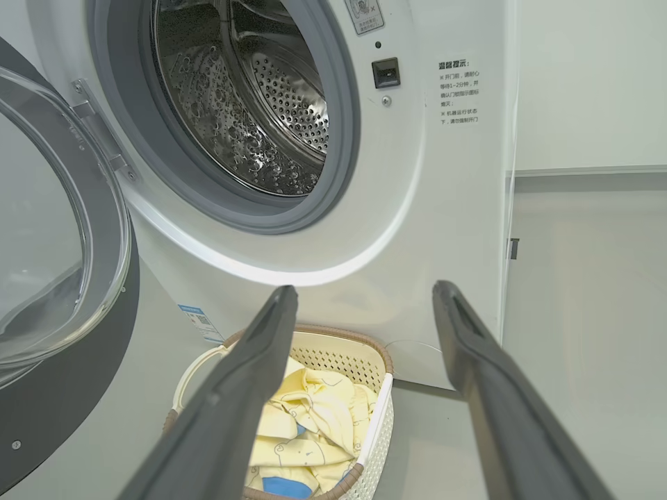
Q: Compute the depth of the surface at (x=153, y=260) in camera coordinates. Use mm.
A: It's about 617 mm away.
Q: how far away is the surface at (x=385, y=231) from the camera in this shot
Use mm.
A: Roughly 382 mm.
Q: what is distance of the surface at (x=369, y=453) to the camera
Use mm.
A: Its depth is about 350 mm.
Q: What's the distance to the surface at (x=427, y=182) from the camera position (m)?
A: Close to 0.311 m.
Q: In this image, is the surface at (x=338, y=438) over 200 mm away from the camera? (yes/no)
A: Yes
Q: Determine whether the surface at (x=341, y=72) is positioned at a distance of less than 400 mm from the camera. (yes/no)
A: Yes
